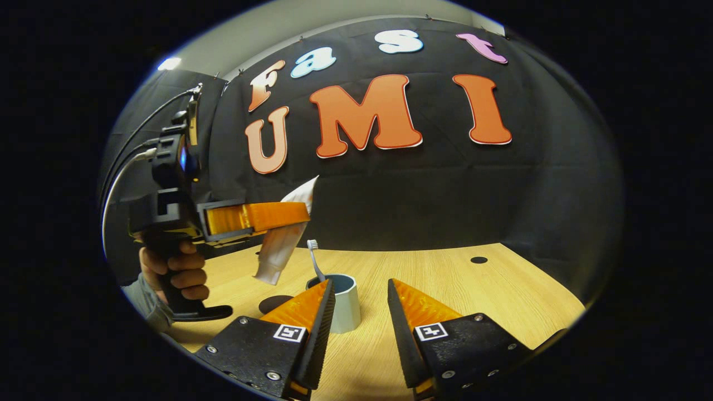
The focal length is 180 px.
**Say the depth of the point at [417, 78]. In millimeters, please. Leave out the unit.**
448

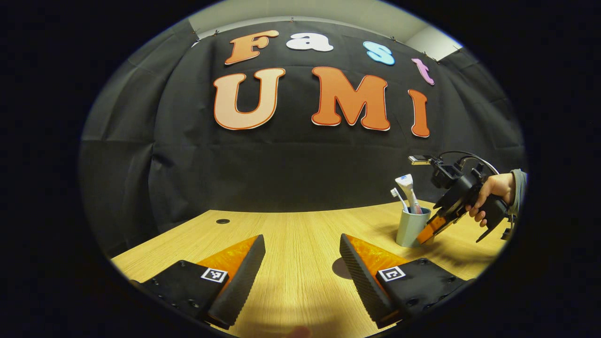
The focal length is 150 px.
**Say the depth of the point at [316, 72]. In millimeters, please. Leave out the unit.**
488

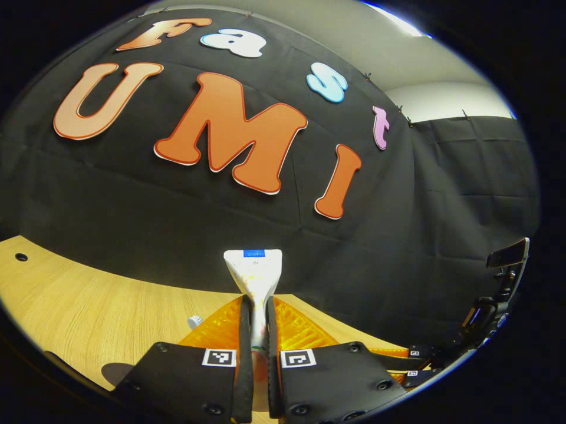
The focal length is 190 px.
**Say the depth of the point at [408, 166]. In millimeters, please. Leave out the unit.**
873

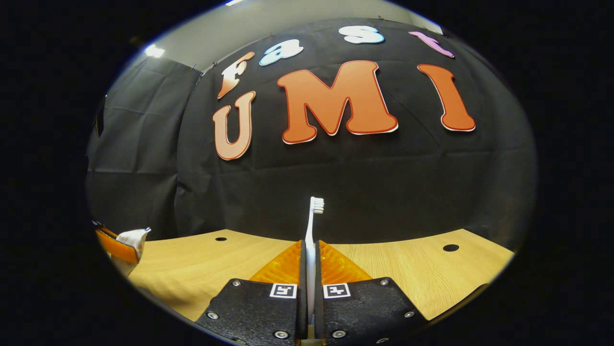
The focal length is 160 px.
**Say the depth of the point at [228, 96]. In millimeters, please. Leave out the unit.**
605

